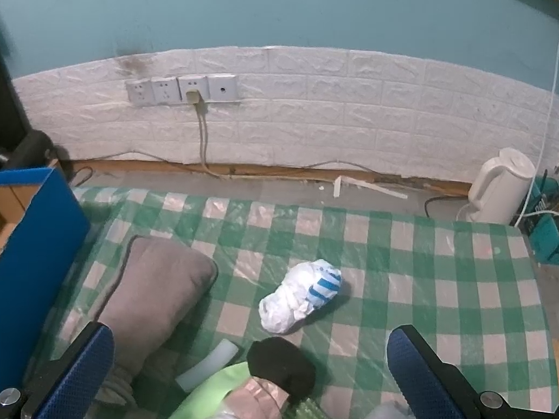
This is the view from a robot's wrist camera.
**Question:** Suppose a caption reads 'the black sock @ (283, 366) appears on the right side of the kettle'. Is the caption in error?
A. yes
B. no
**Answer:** A.

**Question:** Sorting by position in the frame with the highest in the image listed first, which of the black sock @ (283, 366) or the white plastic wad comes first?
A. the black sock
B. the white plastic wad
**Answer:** B.

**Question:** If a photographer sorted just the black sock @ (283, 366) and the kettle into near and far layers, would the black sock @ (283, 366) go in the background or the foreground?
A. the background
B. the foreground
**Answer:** B.

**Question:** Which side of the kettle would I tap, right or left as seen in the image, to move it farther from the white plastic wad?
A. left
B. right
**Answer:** A.

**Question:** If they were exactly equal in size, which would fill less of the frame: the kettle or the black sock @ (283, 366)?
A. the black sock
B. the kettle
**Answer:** B.

